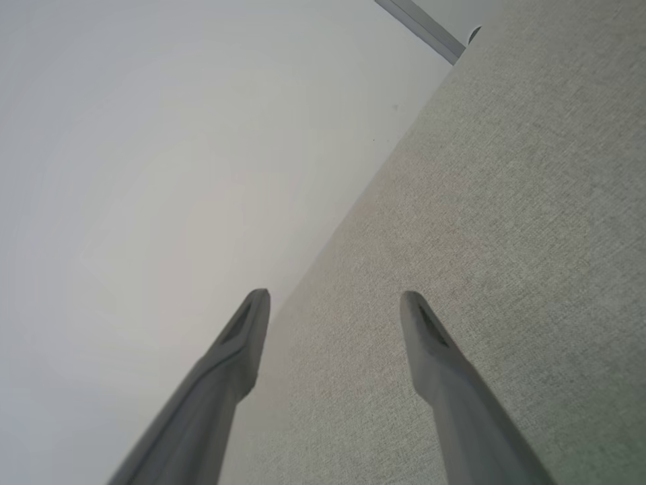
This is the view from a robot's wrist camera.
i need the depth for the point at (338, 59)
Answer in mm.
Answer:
Maybe 546 millimeters.
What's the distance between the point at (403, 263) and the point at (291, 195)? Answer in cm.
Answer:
Somewhere around 44.5 centimeters.
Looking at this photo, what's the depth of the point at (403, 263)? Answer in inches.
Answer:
Maybe 9.8 inches.
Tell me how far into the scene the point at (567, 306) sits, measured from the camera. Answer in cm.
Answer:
13.6 centimeters from the camera.
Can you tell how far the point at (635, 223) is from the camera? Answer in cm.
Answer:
Somewhere near 12.4 centimeters.
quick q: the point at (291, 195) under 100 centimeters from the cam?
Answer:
yep
